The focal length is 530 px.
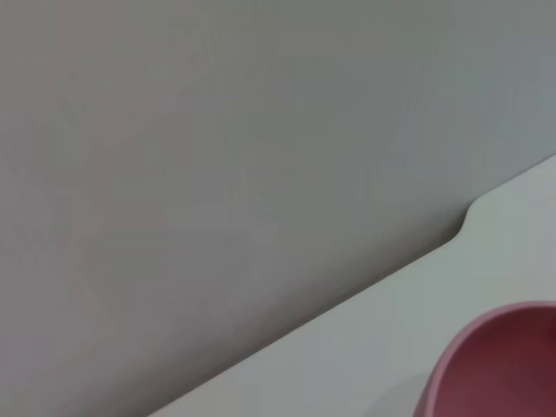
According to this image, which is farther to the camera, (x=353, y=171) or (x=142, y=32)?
(x=353, y=171)

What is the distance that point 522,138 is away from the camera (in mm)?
461

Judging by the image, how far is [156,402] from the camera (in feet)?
1.274

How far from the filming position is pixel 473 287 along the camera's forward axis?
0.399 m

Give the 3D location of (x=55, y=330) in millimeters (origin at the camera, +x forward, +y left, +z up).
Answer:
(309, 125, -69)

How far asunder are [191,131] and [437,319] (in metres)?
0.223

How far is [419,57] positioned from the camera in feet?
1.135

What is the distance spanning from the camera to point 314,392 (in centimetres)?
35.0

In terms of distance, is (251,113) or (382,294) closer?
(251,113)

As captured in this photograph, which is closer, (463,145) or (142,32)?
(142,32)

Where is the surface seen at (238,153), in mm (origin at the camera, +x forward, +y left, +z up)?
(310, 20, 34)

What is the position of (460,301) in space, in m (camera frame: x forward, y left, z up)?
(0.390, -0.137, -0.067)

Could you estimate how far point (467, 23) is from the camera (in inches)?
13.87

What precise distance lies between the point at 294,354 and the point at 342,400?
47mm

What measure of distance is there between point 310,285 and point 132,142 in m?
0.197

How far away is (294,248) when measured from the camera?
0.380 m

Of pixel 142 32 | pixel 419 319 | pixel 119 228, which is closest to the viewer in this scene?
pixel 142 32

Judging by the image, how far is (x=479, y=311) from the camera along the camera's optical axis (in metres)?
0.381

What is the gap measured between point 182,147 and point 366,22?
0.129 m

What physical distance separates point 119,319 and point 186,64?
0.535ft

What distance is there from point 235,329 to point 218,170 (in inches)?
5.50

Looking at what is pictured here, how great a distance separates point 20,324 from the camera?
29.4 cm

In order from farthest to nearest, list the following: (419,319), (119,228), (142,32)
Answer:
(419,319)
(119,228)
(142,32)
